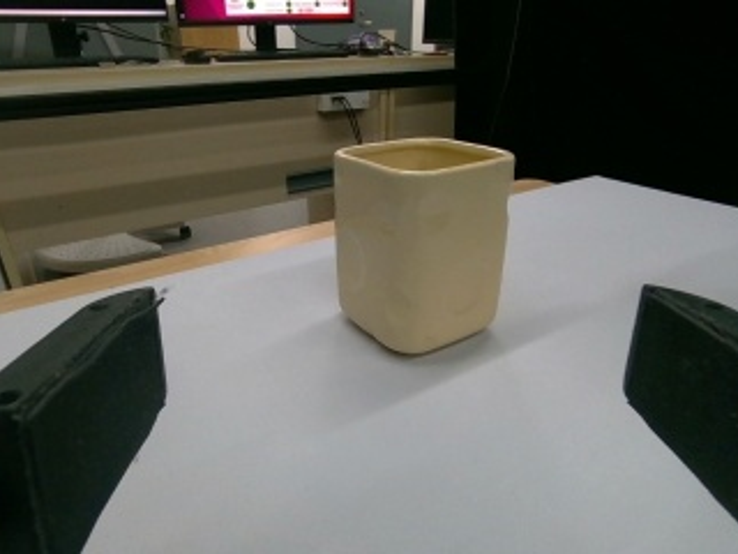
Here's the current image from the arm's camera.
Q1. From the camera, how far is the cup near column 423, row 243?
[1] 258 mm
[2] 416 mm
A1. 1

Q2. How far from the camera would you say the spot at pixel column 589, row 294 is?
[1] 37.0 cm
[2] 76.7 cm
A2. 1

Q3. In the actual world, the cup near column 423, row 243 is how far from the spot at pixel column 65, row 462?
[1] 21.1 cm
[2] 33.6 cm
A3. 1

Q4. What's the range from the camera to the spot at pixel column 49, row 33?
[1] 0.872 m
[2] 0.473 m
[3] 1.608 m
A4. 3

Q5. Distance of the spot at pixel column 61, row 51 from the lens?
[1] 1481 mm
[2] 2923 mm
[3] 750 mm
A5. 1

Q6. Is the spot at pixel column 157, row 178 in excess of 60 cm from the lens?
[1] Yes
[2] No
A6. 1

